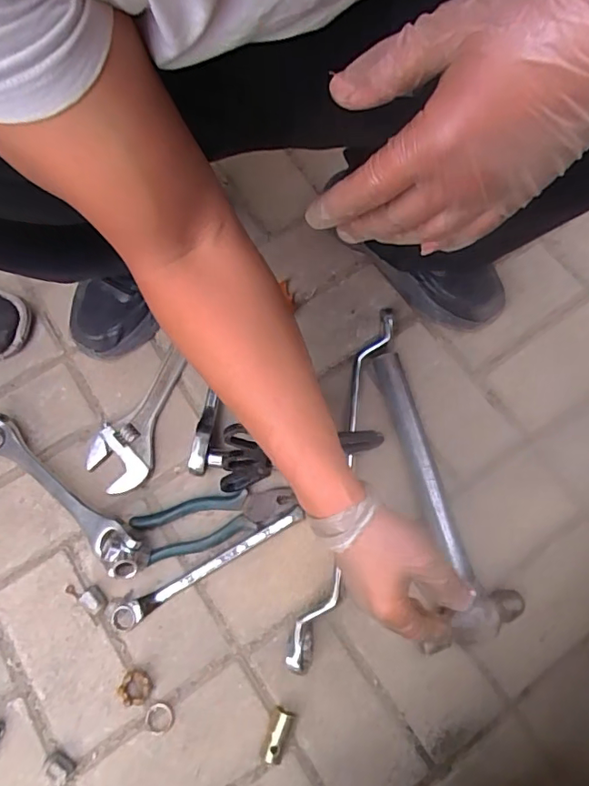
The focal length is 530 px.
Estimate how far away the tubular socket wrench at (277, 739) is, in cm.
52.6
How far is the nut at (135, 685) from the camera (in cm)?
54.0
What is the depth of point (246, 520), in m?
0.576
